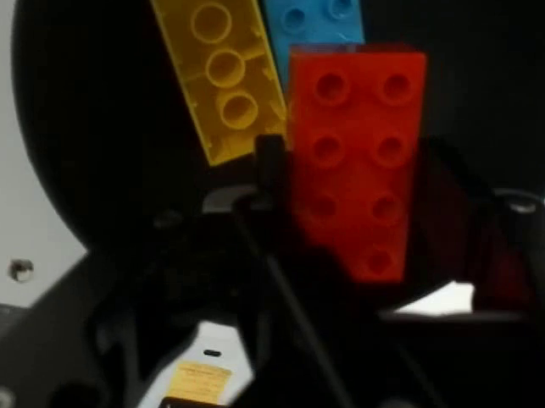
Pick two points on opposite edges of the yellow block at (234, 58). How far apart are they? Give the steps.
Physical size ≈ 3.2 cm
Endpoints: (176, 77), (269, 47)
Size in pixels = √((269 - 176)² + (77 - 47)²) = 98 px
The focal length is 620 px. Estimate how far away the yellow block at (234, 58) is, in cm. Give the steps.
Depth = focal length × physical size / size in pixels = 620 × 3.2 / 98 = 20.2 cm
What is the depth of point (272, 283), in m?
0.095
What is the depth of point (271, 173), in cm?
14.4
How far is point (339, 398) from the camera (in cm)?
7.0
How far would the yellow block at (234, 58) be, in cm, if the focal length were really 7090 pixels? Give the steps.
Depth = focal length × physical size / size in pixels = 7090 × 3.2 / 98 = 231.5 cm
